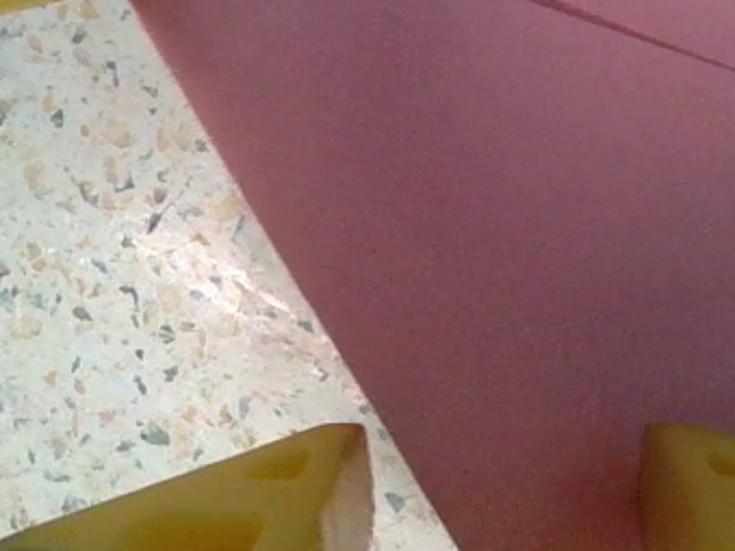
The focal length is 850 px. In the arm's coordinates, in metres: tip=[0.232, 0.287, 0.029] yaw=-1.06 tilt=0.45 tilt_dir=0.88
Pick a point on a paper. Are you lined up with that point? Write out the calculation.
Paper: pixel (553, 276)
Spot straight below the gripper: (518, 433)
Gap right in the image ≈ 0.005 m
Gap up in the image ≈ 0.020 m
Image right, in the arm's axes = (cos(yaw), sin(yaw)) = (cos(-1.06), sin(-1.06)) = (0.489, -0.872)
Image up, in the arm's axes = (-sin(yaw), cos(yaw)) = (0.872, 0.489)
Move = gap right * image right + gap up * image up = 0.005 * (0.489, -0.872) + 0.020 * (0.872, 0.489) = (0.020, 0.005) m
Goal = tip + move = (0.232, 0.287) + (0.020, 0.005) = (0.252, 0.292) m
Length of the move = sqrt(0.020^2 + 0.005^2) = 0.021 m
Lined up (within 0.02 m)? 0.021 >= 0.02, so no
